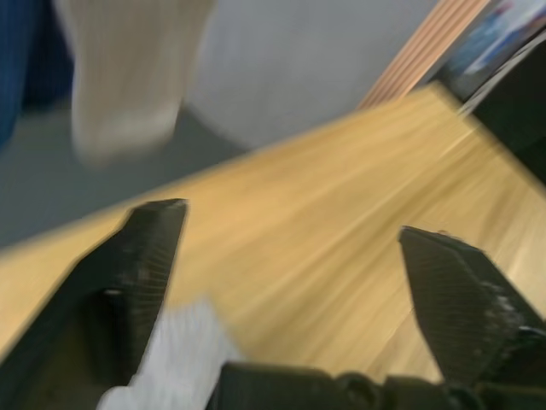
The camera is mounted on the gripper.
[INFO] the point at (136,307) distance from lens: 2.6 inches
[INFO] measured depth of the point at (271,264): 10.4 inches
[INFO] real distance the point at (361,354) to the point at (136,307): 8.4 inches
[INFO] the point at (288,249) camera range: 10.9 inches
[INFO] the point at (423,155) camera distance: 16.0 inches
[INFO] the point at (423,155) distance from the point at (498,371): 15.0 inches
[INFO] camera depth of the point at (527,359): 2.5 inches
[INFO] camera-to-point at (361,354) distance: 9.4 inches
